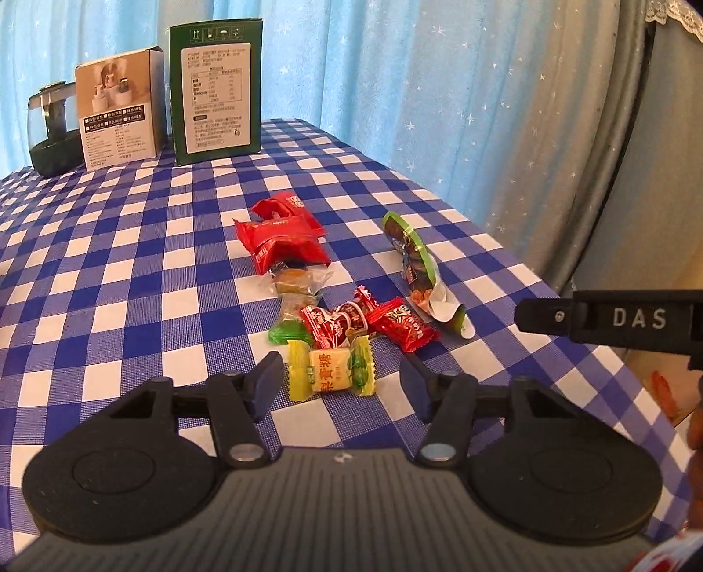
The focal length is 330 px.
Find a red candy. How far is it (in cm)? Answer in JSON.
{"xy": [272, 241], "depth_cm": 22.4}
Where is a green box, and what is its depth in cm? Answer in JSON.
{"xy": [215, 74], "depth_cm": 35.0}
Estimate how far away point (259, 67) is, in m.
0.373
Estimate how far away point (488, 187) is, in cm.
96.0
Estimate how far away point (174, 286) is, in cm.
21.9
